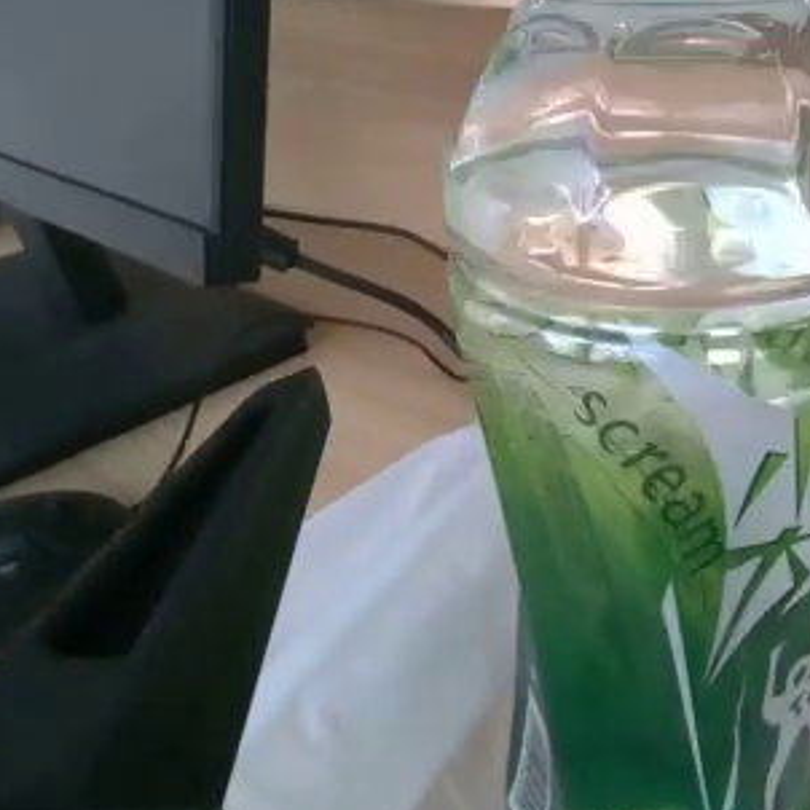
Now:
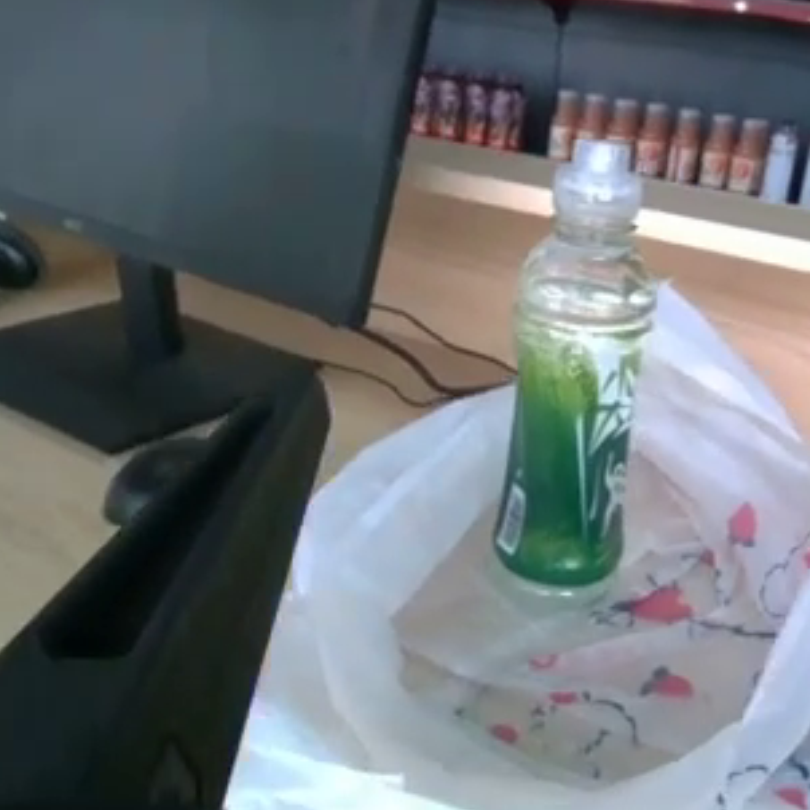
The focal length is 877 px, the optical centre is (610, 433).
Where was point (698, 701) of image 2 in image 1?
out of view
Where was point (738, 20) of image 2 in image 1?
out of view
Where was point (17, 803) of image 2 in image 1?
on the gripper
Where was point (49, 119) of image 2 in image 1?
out of view
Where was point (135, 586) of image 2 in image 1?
on the gripper
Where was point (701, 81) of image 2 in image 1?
out of view
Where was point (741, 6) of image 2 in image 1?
out of view
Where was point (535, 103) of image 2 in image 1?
out of view
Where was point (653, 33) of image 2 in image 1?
out of view
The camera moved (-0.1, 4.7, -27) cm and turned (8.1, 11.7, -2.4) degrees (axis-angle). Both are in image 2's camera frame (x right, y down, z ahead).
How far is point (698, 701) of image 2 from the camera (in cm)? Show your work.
In image 1: out of view, so can't triangulate
Estimated depth ≈ 37.0 cm
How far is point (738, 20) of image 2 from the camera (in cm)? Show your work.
In image 1: out of view, so can't triangulate
Estimated depth ≈ 202.5 cm
